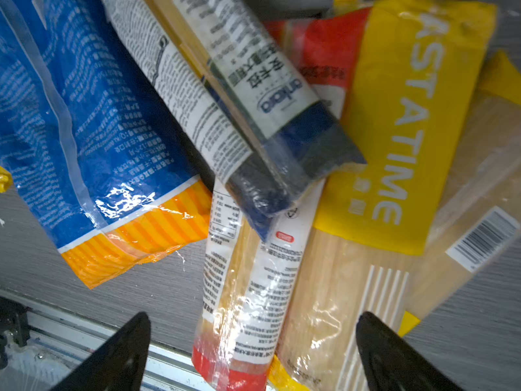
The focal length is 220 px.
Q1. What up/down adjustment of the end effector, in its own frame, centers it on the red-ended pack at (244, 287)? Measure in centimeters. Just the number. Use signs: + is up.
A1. -4

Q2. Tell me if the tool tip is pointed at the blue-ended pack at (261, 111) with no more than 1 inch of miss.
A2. no

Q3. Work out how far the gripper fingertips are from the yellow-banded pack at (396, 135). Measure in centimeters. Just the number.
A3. 12

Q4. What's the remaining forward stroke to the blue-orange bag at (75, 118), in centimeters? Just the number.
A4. 12

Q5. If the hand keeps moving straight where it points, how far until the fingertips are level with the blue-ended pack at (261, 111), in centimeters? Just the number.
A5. 7

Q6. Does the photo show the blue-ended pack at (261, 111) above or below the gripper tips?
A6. above

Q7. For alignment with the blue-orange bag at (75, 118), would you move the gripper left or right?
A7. left

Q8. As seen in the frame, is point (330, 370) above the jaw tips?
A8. no

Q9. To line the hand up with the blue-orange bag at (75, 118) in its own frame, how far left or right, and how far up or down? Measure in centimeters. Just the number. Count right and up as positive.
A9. [-14, 6]

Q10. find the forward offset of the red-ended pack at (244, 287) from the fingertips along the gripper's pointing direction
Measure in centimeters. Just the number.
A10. 5

